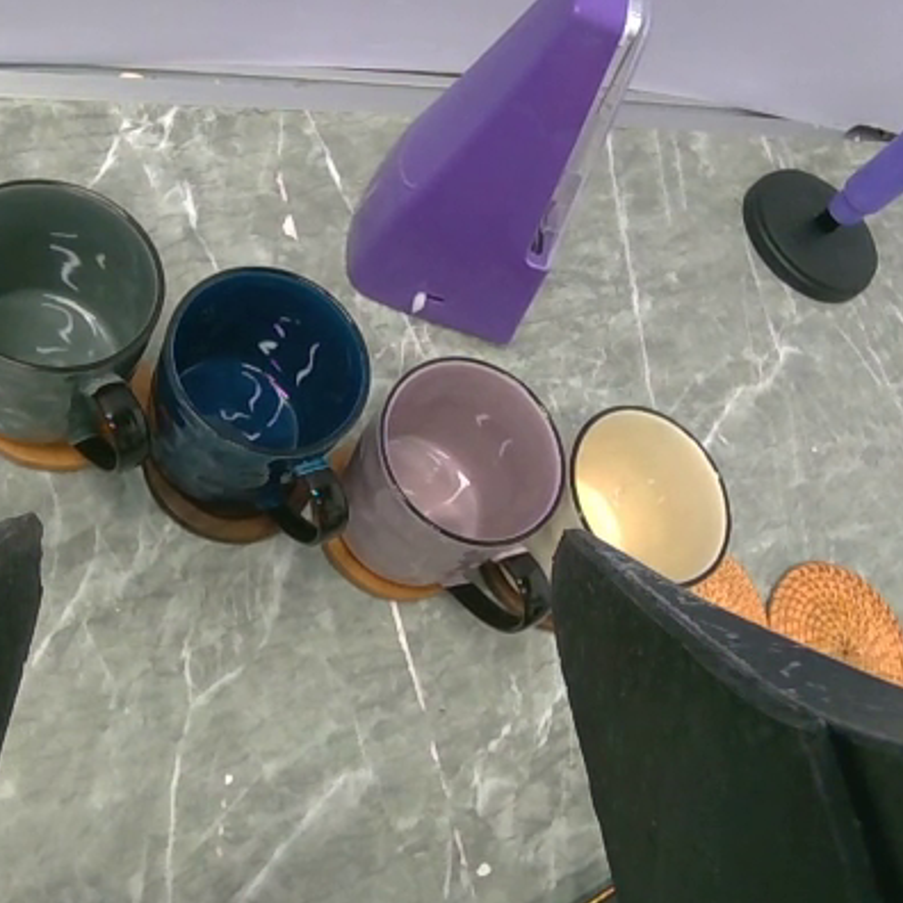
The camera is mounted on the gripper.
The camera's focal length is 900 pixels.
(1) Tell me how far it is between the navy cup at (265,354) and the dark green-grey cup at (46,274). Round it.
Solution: 4 inches.
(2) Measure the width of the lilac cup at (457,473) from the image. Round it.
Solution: 3 inches.
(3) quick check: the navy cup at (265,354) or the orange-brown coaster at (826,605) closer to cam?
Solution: The navy cup.
